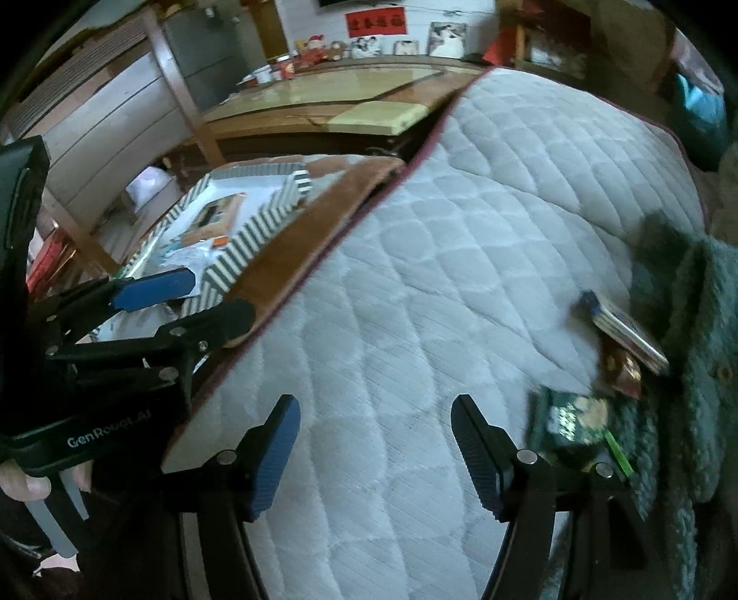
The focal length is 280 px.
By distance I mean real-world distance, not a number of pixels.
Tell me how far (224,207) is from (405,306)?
0.255 metres

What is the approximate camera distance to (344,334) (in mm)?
258

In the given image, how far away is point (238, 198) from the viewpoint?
328 millimetres

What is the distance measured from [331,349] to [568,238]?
327 mm

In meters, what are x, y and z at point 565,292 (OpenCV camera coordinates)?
(0.210, -0.038, 0.256)

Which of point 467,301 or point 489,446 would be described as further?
point 467,301

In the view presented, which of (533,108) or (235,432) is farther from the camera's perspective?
(533,108)

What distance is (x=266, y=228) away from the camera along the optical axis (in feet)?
0.928

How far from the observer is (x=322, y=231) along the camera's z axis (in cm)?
30.5

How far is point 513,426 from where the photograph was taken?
0.199 metres

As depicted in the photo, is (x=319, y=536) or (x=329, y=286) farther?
(x=329, y=286)

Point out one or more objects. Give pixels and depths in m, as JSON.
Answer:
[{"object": "tray", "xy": [258, 222], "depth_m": 0.269}]

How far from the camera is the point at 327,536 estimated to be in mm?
174

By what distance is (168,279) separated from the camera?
14.5 cm

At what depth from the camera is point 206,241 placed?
25.5 centimetres

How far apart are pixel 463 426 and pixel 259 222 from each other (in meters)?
0.273

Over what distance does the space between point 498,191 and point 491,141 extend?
0.093 metres

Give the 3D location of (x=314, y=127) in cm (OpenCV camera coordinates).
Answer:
(-12.8, -44.9, 51.4)
